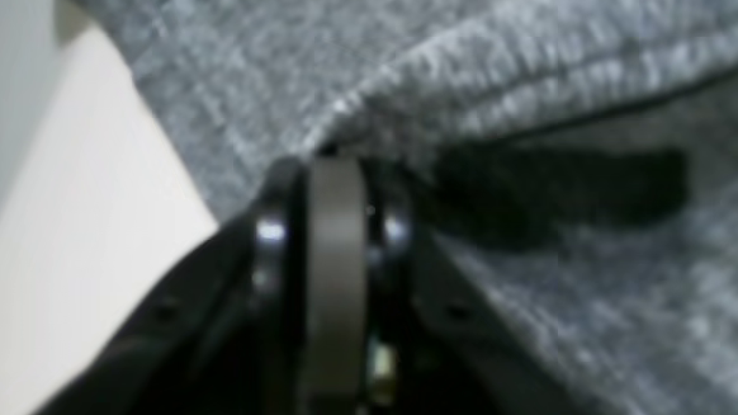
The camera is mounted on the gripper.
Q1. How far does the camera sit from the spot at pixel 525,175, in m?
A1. approximately 0.127 m

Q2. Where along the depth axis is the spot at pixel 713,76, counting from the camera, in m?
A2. approximately 0.107 m

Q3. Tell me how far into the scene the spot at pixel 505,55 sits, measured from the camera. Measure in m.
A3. approximately 0.115 m

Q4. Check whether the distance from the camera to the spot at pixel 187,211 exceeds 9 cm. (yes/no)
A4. yes

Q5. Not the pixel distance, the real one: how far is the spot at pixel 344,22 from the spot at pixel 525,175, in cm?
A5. approximately 6.7 cm

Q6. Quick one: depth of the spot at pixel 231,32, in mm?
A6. approximately 194 mm

